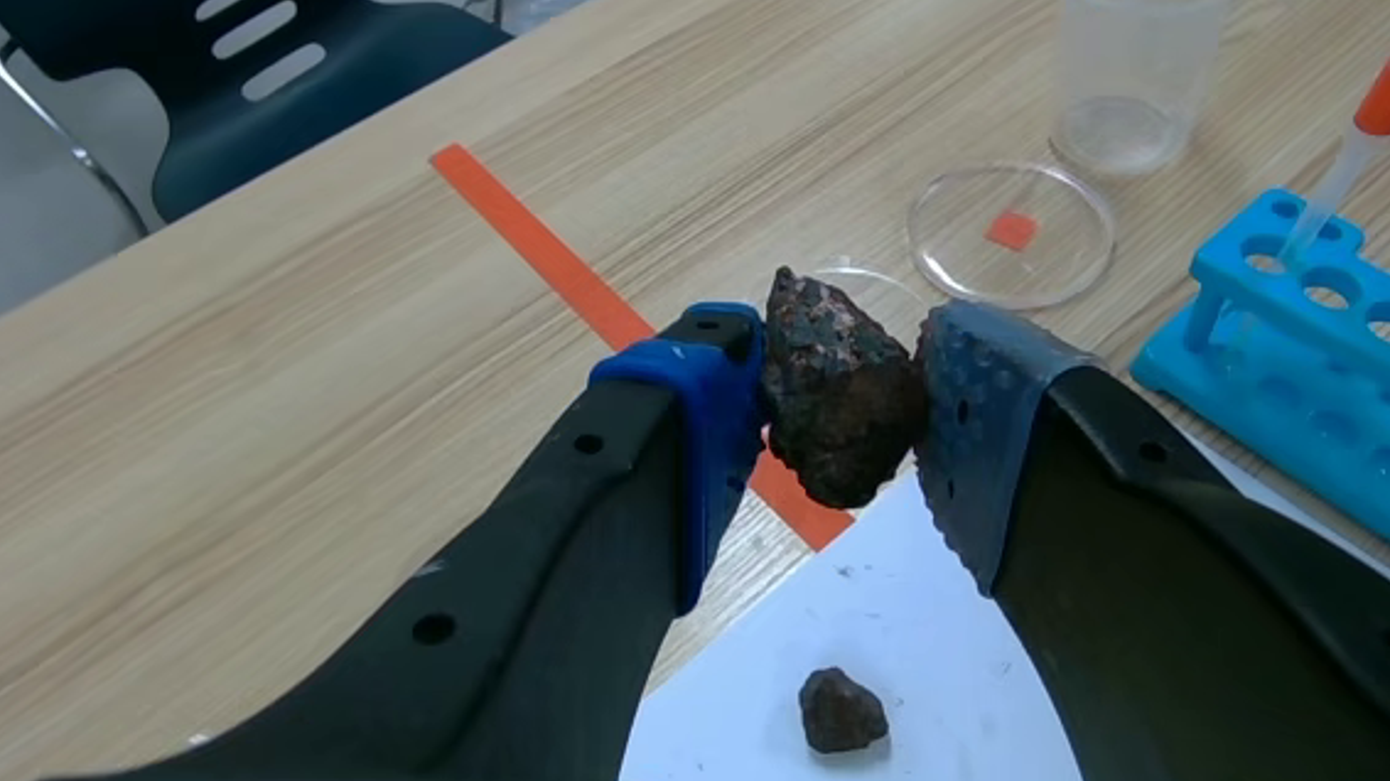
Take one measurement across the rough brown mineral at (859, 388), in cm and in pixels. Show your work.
True size: about 2.3 cm
Endpoints: (764, 388), (922, 388)
Size in the image = 922 - 764 = 158 px
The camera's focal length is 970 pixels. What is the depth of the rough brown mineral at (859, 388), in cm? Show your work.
Distance from the camera = focal length * true size / size in the image = 970 * 2.3 / 158 = 14.1 cm
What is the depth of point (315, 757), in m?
0.065
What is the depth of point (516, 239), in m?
0.482
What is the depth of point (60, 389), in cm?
45.4
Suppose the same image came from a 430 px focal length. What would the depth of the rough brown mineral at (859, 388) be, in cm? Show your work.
Distance from the camera = focal length * true size / size in the image = 430 * 2.3 / 158 = 6.3 cm
